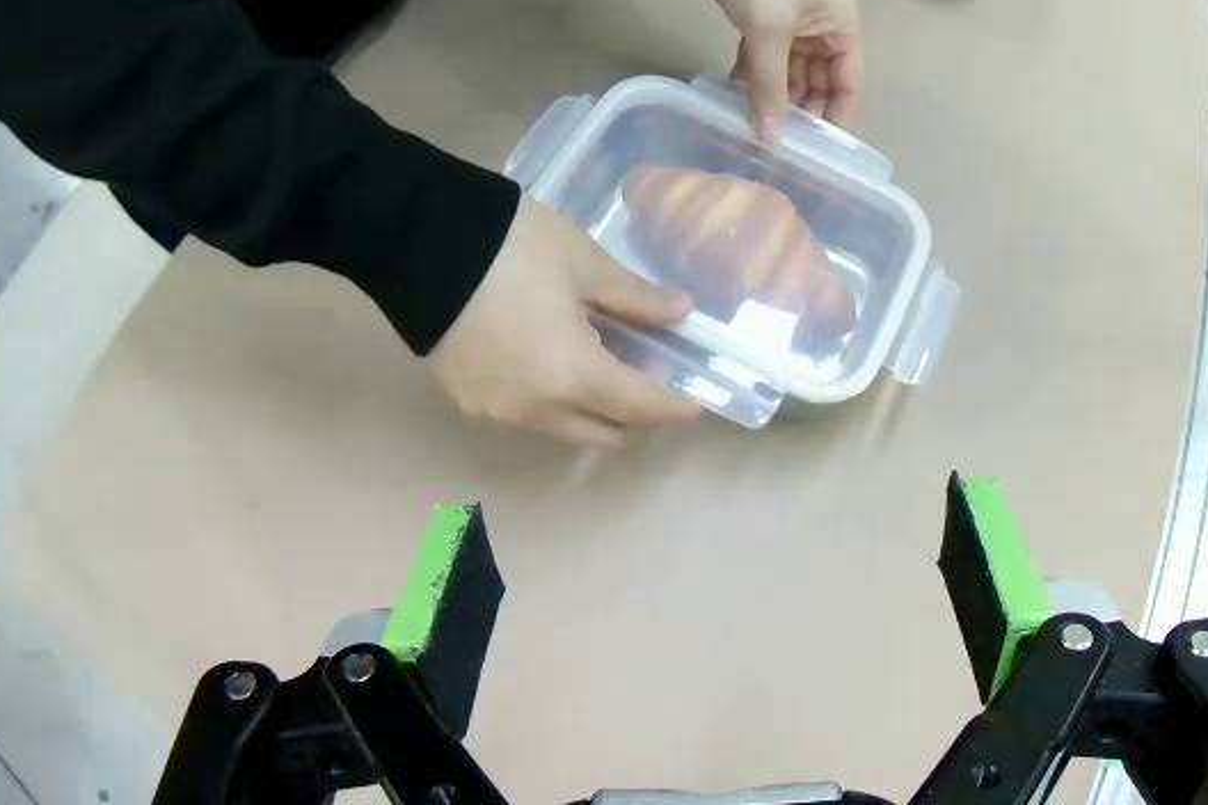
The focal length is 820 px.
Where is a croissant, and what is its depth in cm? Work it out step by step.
Location: (728, 238)
Endpoints: (630, 212), (842, 285)
Size in pixels = sqrt((842 - 630)**2 + (285 - 212)**2) = 224 px
Actual size ~ 12.2 cm
Distance from the camera = focal length * actual size / size in pixels = 820 * 12.2 / 224 = 44.7 cm
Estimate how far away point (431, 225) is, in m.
0.306
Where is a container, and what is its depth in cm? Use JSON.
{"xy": [795, 245], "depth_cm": 43.0}
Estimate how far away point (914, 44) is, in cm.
58.9
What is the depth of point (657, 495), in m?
0.409
